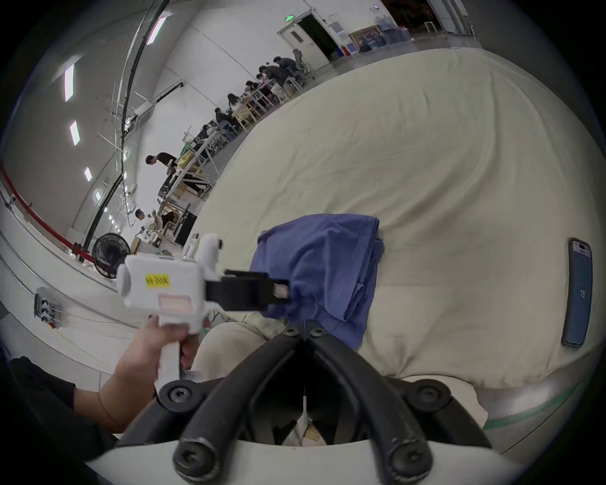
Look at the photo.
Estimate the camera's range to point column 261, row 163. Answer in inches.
28.6

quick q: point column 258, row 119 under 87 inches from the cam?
No

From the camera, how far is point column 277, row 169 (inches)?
23.4

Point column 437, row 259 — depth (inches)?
7.7

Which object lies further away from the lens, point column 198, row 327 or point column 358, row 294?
point column 358, row 294

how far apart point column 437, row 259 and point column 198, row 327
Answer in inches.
12.0

